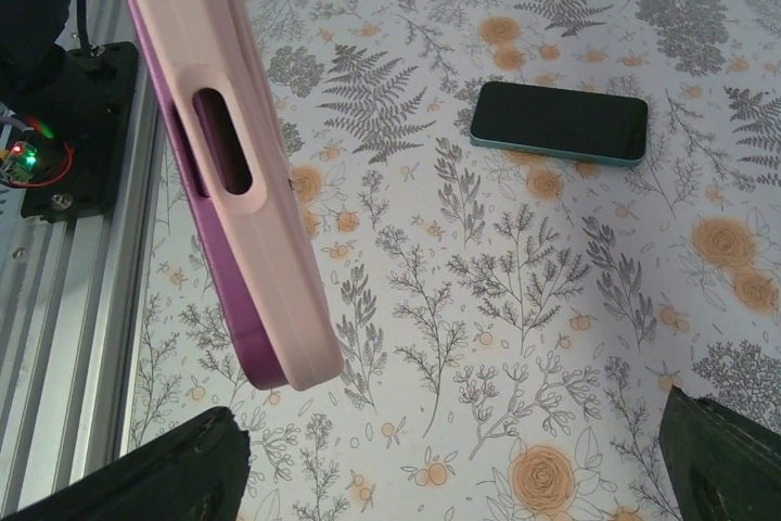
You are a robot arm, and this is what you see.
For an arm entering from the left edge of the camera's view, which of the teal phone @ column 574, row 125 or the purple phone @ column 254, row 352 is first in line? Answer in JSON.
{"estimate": "the purple phone"}
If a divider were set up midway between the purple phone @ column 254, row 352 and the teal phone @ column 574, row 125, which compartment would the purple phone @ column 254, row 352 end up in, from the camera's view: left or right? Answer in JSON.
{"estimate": "left"}
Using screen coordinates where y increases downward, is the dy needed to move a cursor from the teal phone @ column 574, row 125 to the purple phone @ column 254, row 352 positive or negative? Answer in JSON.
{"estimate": "positive"}
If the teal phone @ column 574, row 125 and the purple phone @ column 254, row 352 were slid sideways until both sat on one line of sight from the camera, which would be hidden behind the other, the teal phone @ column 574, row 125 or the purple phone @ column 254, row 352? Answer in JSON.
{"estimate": "the teal phone"}
